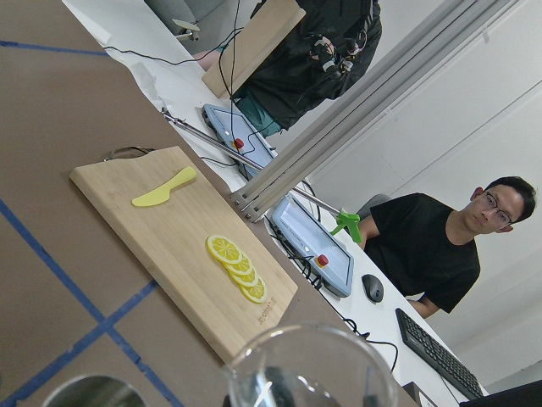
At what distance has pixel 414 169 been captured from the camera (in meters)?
2.483

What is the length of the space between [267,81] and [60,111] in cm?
116.1

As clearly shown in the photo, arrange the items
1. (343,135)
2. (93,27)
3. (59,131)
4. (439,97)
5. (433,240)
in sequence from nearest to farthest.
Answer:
(59,131)
(343,135)
(93,27)
(433,240)
(439,97)

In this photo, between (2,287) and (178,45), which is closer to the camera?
(2,287)

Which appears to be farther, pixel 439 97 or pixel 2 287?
pixel 439 97

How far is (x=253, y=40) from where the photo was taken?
1.264m

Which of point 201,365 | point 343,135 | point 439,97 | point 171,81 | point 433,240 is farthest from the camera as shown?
point 439,97

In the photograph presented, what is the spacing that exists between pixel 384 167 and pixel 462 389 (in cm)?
152.9

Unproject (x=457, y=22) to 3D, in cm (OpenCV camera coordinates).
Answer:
(26.4, -25.6, 55.6)

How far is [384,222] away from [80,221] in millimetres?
1413

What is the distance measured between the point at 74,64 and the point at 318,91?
1.144m

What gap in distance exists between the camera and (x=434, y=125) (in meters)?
2.378

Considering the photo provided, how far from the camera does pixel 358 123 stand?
0.633m

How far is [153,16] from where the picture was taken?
4.600 feet

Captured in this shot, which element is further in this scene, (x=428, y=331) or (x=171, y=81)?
(x=428, y=331)

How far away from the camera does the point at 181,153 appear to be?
682mm

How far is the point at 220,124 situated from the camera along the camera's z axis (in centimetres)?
114.6

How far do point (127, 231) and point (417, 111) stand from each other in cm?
226.2

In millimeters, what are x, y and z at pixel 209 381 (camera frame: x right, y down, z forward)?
(-71, 204, 445)

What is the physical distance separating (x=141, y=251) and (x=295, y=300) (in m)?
0.307

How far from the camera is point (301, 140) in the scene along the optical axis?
665 mm

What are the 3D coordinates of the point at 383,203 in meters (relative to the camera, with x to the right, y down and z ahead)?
(0.498, 0.004, 1.754)

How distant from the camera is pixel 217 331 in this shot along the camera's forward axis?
1.572ft
